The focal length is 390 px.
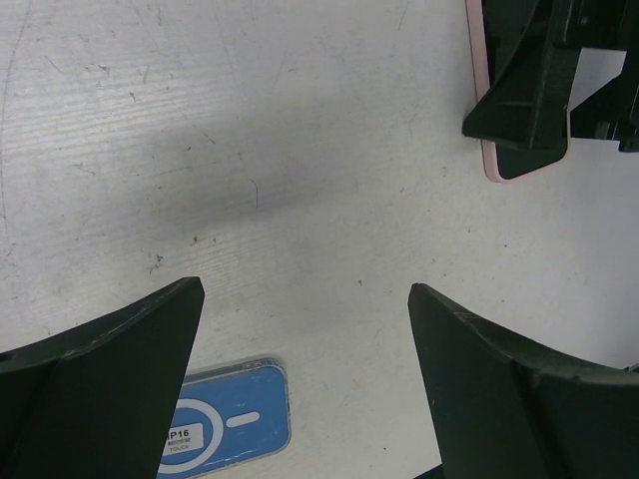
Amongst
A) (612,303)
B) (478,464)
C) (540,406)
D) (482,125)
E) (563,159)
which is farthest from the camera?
(612,303)

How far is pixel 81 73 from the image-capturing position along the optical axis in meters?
0.20

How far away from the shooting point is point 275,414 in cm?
27.5

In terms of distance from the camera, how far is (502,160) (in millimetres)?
285

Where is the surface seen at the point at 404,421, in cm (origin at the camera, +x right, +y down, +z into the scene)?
(7.5, 15.2, 33.4)

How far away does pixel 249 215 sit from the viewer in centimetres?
24.3

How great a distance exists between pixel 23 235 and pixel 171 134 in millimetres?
93

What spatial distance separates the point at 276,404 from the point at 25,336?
0.516 ft

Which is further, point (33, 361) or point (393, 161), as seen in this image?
point (393, 161)

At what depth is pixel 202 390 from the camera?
251 millimetres

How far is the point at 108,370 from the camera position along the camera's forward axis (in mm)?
86

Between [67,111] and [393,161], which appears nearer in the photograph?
[67,111]

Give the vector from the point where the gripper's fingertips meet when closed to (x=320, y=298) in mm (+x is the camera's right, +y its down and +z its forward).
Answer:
(7, 21, 126)

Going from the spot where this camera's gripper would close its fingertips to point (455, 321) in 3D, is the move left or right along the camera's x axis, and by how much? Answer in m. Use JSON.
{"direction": "right", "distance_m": 0.041}

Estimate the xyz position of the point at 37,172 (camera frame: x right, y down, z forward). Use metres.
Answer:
(-0.144, -0.037, 0.199)

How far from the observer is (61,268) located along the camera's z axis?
0.702ft

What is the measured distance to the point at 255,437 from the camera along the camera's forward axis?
0.898 feet

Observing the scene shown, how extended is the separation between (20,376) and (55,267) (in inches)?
7.08

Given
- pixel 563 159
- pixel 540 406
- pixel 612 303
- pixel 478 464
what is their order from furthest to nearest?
pixel 612 303, pixel 563 159, pixel 478 464, pixel 540 406

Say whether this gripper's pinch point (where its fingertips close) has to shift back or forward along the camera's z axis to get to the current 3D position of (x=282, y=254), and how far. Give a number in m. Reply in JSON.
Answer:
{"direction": "forward", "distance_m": 0.108}

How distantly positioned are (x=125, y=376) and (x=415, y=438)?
0.32m

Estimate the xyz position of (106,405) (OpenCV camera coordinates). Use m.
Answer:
(-0.046, 0.036, 0.086)

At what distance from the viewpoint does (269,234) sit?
0.821 feet

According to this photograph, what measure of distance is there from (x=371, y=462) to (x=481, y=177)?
9.97 inches

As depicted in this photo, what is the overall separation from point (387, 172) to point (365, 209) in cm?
2.9

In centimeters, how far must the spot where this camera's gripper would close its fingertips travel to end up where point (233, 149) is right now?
11.7

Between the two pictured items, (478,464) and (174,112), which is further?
(174,112)
